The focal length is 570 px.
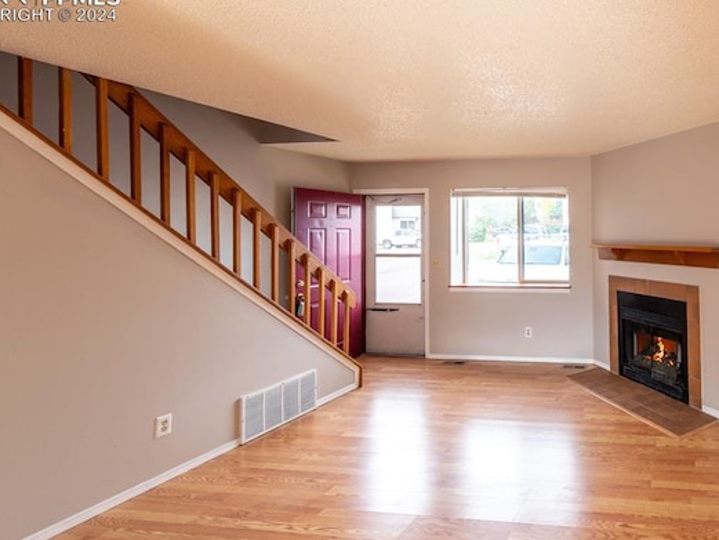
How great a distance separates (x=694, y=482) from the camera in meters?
3.11

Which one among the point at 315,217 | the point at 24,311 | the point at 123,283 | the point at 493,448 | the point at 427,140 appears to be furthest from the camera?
the point at 315,217

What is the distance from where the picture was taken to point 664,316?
16.0ft

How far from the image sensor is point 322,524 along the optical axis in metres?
2.82

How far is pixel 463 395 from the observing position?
16.6ft

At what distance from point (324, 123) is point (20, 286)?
2433 mm

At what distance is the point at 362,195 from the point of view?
677 centimetres

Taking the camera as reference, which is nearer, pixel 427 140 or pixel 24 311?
pixel 24 311

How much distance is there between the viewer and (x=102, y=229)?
9.78ft

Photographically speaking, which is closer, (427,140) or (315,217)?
(427,140)

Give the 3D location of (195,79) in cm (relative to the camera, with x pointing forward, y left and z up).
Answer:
(312, 89, 103)

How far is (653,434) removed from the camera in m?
3.91

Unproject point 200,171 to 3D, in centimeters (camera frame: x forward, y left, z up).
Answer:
(387, 106, 66)

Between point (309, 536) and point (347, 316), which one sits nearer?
point (309, 536)

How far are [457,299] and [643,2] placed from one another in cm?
469

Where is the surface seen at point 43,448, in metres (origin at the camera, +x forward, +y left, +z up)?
(2.72, 1.47, -0.83)

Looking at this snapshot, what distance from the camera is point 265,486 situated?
10.8ft

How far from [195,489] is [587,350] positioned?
14.7 ft

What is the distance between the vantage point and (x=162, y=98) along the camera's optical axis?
4366mm

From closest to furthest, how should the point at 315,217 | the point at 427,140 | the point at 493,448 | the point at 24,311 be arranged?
1. the point at 24,311
2. the point at 493,448
3. the point at 427,140
4. the point at 315,217

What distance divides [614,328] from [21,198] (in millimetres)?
5132

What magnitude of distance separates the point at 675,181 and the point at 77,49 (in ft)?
14.5

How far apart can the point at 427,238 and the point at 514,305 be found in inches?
49.7
